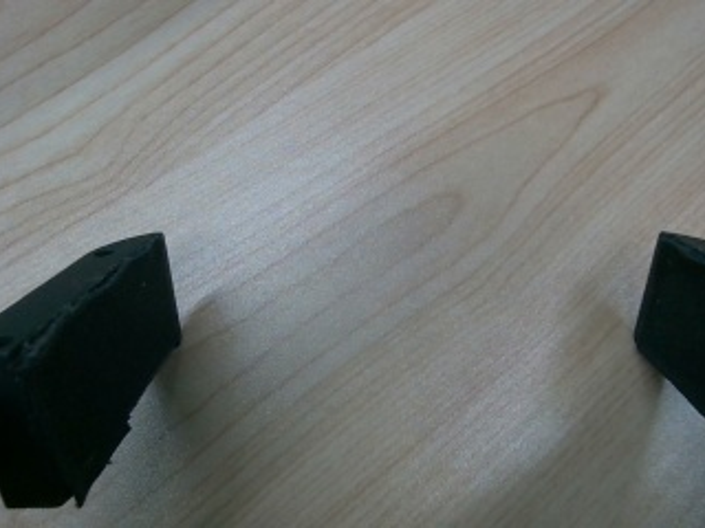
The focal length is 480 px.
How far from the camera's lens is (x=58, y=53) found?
0.128 meters

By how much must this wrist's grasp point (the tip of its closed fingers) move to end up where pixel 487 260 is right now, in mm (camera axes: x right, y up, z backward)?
(15, 3, 7)

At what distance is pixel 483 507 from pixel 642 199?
0.077m

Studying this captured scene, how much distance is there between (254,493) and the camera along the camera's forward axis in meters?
0.088

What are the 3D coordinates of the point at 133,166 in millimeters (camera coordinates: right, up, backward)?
(-52, 23, -115)

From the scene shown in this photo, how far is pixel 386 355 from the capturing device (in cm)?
9.7

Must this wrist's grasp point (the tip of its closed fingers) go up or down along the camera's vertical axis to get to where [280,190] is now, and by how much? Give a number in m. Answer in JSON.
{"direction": "up", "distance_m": 0.019}

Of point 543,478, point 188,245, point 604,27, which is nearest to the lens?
point 543,478

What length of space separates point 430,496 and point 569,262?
0.057 meters

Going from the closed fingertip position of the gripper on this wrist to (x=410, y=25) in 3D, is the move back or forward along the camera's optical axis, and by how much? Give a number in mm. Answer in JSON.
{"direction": "forward", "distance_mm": 19}

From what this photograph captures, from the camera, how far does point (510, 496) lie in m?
0.086

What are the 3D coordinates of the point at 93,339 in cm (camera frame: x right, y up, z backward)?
(-3.4, -1.0, -6.5)

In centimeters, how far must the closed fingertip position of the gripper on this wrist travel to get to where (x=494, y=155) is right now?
3.4

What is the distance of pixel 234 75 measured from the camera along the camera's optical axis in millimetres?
124

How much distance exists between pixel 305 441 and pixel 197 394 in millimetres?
23

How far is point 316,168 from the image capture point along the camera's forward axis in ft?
0.373

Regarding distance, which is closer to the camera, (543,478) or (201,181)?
(543,478)

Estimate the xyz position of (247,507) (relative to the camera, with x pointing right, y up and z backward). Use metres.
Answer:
(-0.019, -0.044, -0.088)

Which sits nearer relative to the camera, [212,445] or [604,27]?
[212,445]

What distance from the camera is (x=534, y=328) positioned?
98 mm

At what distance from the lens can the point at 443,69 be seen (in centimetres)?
12.4

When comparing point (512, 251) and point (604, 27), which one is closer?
point (512, 251)

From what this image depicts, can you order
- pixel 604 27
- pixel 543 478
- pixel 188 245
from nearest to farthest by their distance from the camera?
pixel 543 478 < pixel 188 245 < pixel 604 27

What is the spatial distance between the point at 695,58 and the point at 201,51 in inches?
5.19

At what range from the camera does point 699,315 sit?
71 millimetres

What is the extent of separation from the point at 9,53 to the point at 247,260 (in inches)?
3.51

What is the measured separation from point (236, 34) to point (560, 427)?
0.124m
